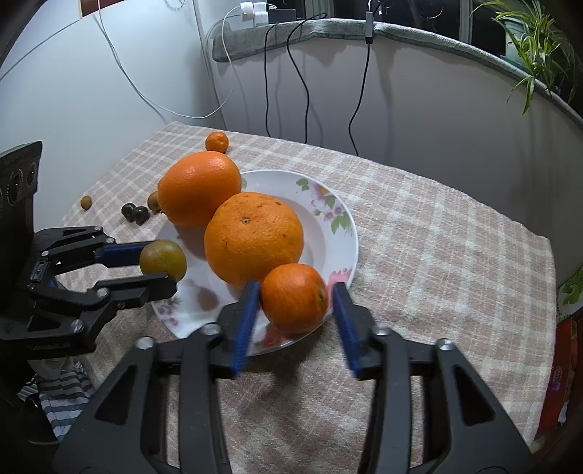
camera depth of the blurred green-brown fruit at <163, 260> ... 0.123 meters
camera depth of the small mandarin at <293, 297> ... 0.109 meters
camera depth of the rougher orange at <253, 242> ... 0.135 meters
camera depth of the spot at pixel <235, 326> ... 0.081 meters
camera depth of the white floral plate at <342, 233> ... 0.172 meters
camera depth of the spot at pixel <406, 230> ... 0.203 meters
